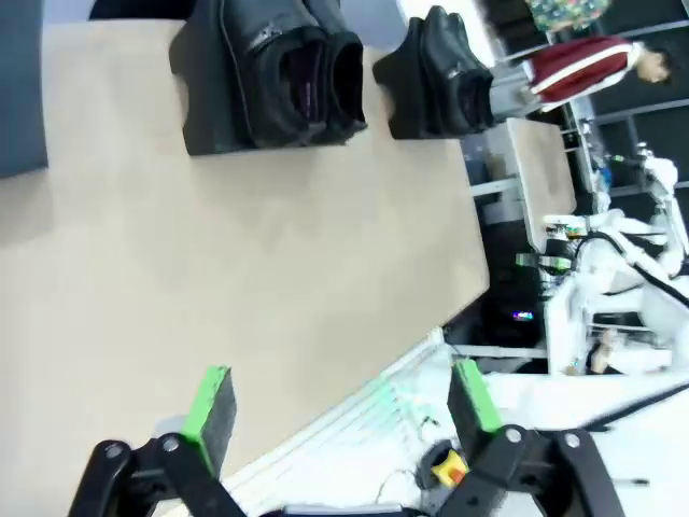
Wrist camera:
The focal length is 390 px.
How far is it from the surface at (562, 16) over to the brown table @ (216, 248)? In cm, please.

Between the surface at (562, 16) and the brown table @ (216, 248), the distance is 270.3 centimetres.

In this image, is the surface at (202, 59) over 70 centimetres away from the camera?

no

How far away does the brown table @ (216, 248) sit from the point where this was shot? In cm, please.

Looking through the camera, the brown table @ (216, 248) is about 45.5 centimetres away.

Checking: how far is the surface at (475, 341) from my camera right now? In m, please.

The surface at (475, 341) has a depth from the camera of 2.203 metres.

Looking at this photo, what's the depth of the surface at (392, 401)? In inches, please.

From the viewpoint of this photo, the surface at (392, 401) is 34.3 inches away.

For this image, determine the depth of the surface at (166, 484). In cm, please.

From the viewpoint of this photo, the surface at (166, 484) is 9.1 centimetres away.

